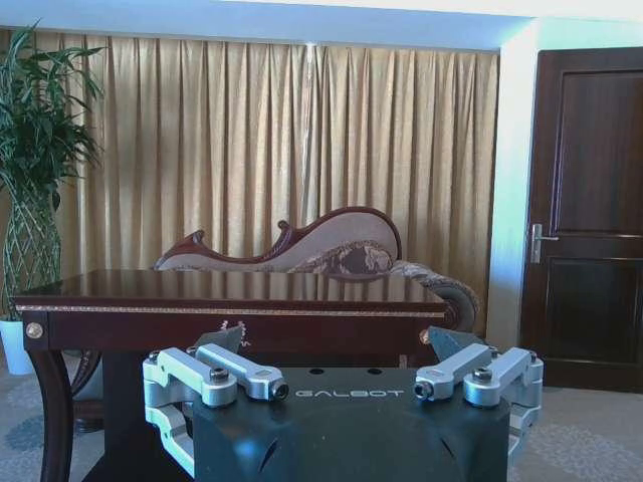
- Distance between point [247, 183] and point [531, 309] please
Answer in meters. Leave out the unit.
= 2.23
- What distance is point [247, 183] from the camera at (meters)? Leave out the unit.
= 3.19
- Can you tell me whether point [271, 23] or point [170, 178] is closer to the camera?
= point [271, 23]
- Camera-to-point [68, 53] range (meters)? Leave out the unit.
= 2.44
- Determine whether point [531, 309] or point [425, 228] is closer to the camera.
= point [531, 309]
- Depth reading at point [47, 204] (meters)? Leave out the unit.
= 2.53
